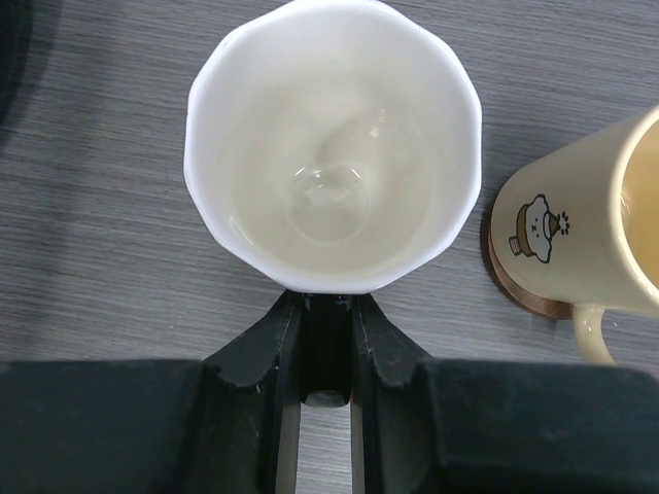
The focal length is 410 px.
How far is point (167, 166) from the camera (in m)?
0.229
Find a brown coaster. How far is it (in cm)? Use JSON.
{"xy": [546, 308], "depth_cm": 22.2}
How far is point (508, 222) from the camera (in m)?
0.201
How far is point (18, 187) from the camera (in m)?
0.227
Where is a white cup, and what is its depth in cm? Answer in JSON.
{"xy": [333, 134], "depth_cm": 13.8}
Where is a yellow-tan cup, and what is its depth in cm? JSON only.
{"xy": [575, 226], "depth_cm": 14.8}
